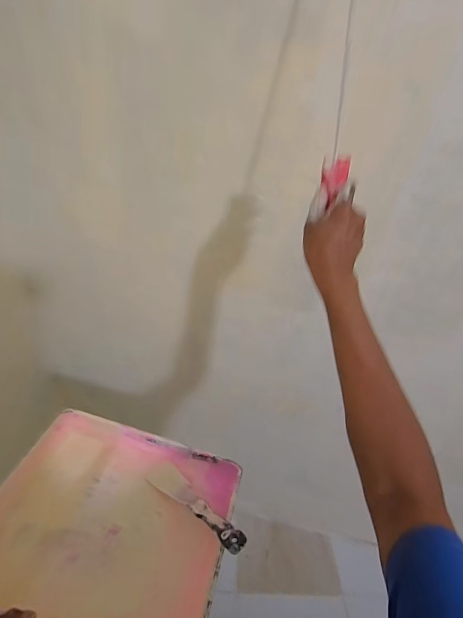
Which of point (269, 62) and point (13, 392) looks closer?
point (269, 62)

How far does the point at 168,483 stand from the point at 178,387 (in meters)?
0.50

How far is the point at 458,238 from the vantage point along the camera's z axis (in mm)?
632

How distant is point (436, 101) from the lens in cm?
51.2

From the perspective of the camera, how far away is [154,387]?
1.02 meters

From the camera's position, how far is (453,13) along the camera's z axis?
449 mm

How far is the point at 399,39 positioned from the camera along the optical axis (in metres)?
0.48

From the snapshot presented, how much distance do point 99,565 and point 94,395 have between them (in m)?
0.54

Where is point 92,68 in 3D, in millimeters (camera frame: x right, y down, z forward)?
(-248, -429, 584)

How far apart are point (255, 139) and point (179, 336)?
57.3 cm

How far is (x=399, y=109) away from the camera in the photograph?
1.730 feet

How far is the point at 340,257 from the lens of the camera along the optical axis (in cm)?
37.0

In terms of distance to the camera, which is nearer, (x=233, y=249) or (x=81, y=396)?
(x=233, y=249)

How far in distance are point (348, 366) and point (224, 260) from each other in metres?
0.48

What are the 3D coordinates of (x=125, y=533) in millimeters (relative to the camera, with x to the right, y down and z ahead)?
(-164, 347, 505)

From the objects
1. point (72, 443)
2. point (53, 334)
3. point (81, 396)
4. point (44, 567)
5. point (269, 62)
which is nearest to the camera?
point (44, 567)

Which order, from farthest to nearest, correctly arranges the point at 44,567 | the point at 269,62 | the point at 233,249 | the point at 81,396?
the point at 81,396 → the point at 233,249 → the point at 269,62 → the point at 44,567

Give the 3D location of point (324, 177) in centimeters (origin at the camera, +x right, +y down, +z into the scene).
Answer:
(11.5, -16.3, 40.5)

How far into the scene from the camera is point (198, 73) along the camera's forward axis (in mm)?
585

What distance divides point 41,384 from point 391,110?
976 millimetres

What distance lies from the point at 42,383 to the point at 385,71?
99.1 cm

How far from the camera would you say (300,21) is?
49.6 cm

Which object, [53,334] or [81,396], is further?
[81,396]
